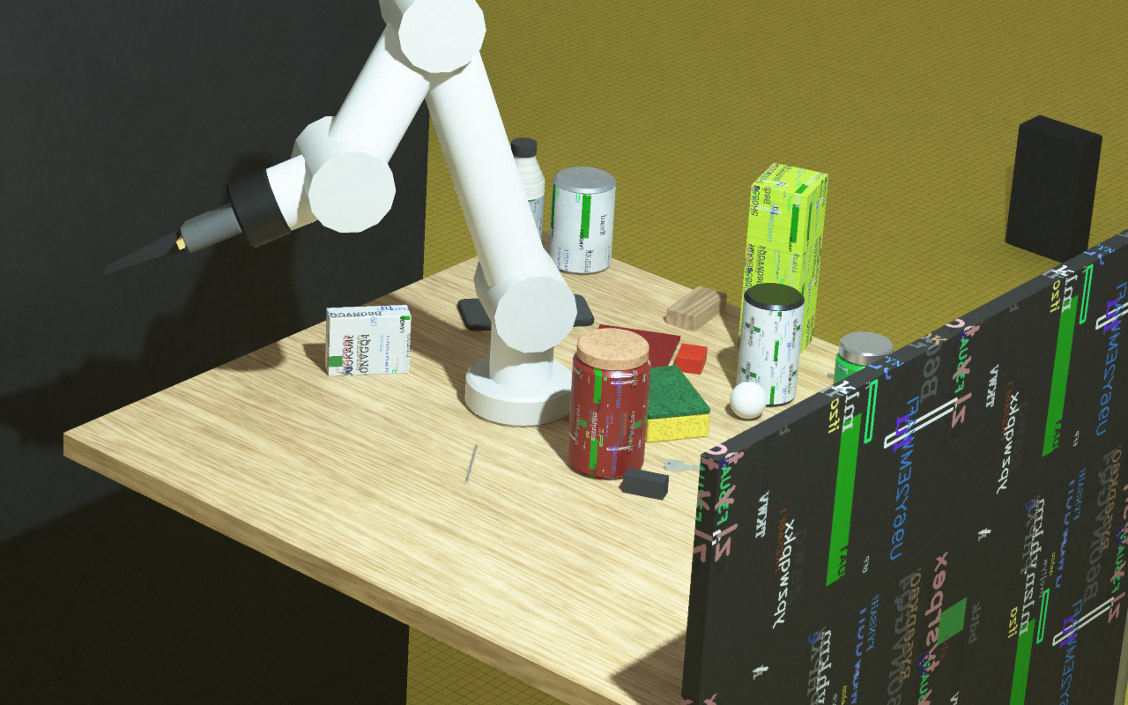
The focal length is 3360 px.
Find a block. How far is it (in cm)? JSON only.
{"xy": [696, 308], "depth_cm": 383.3}
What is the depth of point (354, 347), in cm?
366.1
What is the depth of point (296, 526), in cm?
336.4
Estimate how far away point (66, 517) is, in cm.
385.8
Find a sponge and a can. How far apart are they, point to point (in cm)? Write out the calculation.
Sponge: pixel (674, 407), depth ≈ 357.2 cm
Can: pixel (582, 220), depth ≈ 391.1 cm
Difference in the image plane ≈ 23.3 cm
Depth difference = 391.1 − 357.2 = 33.9 cm
Total distance = √(difference in the image plane² + depth difference²) = √(23.3² + 33.9²) = 41.1 cm
